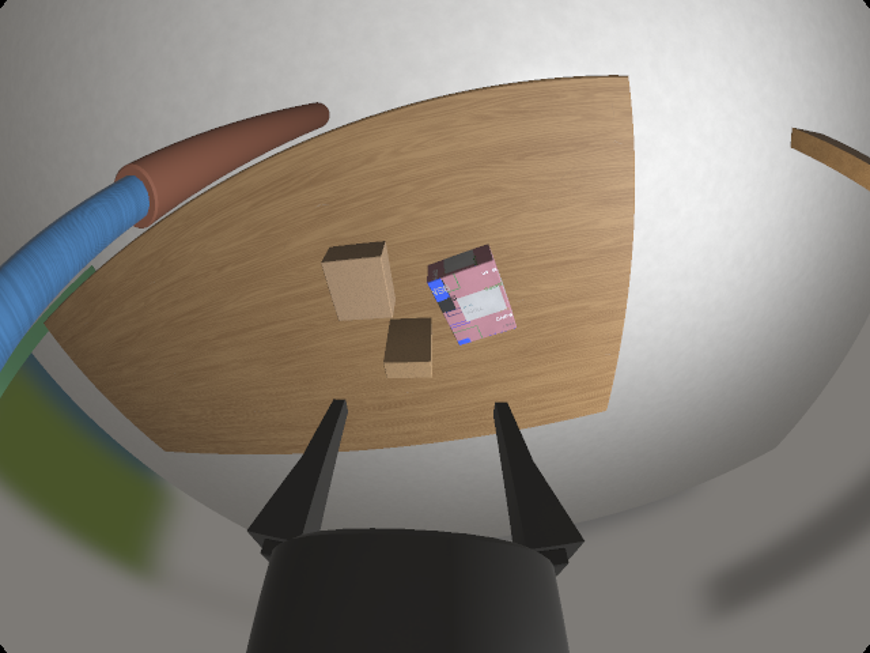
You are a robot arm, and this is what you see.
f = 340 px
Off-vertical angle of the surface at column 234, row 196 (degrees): 90°
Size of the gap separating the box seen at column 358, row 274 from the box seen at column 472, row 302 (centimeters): 4 cm
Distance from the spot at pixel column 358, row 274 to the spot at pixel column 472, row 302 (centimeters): 13 cm
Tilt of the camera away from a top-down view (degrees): 40°
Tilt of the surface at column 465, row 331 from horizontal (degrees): 0°
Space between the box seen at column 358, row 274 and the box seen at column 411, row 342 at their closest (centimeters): 3 cm
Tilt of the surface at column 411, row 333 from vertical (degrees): 0°
